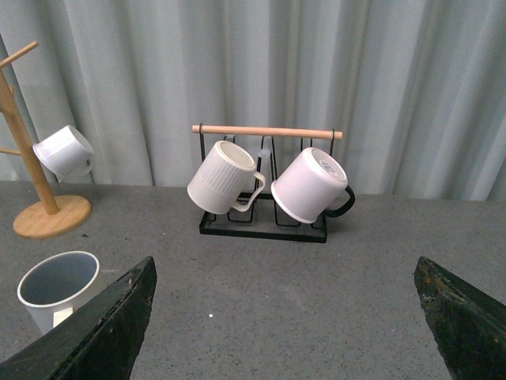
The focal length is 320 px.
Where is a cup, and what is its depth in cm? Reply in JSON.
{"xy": [224, 174], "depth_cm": 47.6}
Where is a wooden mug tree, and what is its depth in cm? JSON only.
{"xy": [53, 215], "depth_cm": 59.4}
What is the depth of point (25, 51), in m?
0.464
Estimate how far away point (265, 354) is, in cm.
36.8
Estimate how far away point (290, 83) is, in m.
0.613
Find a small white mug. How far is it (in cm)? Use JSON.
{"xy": [66, 152], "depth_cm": 52.9}
